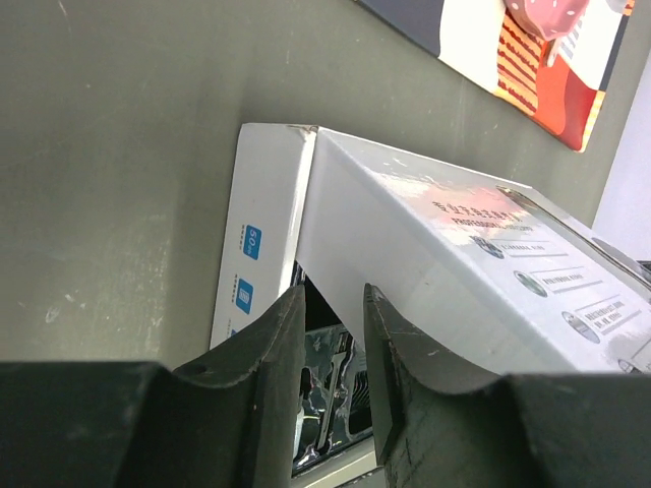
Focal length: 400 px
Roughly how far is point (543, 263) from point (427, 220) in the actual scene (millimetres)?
It comes to 62 mm.

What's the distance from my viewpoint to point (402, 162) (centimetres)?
It's about 19.7 cm away.

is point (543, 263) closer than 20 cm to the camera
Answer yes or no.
yes

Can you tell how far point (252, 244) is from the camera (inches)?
It's about 7.9 in away.

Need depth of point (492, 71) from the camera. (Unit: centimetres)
Estimated at 35.5 cm.

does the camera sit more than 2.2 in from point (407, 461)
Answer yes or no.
yes

